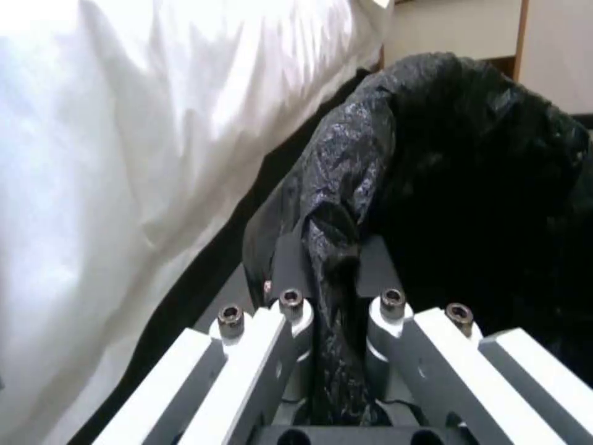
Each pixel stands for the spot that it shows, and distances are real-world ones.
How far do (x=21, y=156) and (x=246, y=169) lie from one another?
252 millimetres

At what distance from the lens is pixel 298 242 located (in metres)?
0.12

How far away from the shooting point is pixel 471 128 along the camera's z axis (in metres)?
0.16

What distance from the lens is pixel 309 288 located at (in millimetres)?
106

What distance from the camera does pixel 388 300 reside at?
96 millimetres

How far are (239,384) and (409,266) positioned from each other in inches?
5.90

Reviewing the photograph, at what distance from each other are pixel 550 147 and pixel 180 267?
32.0cm

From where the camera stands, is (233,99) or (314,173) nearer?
(314,173)

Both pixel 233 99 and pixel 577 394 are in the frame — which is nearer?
pixel 577 394

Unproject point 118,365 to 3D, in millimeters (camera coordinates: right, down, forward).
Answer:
(-146, 85, 245)

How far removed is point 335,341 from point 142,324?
0.24 m

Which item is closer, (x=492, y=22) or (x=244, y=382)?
(x=244, y=382)

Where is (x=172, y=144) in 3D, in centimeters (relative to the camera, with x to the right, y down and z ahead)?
(-11.6, -5.6, 28.1)

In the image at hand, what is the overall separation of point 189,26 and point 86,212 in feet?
0.58

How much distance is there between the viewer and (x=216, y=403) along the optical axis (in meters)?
0.07

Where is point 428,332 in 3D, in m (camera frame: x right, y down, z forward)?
(0.034, 0.021, 0.079)

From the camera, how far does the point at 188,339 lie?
0.279 feet

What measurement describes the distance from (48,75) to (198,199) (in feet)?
0.49

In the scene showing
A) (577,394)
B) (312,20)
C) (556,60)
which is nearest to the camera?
(577,394)

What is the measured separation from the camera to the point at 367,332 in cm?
9.9

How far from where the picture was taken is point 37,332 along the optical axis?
0.582 feet

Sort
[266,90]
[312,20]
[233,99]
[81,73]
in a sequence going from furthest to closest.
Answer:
[312,20] > [266,90] > [233,99] > [81,73]

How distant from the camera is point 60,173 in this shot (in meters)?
0.19
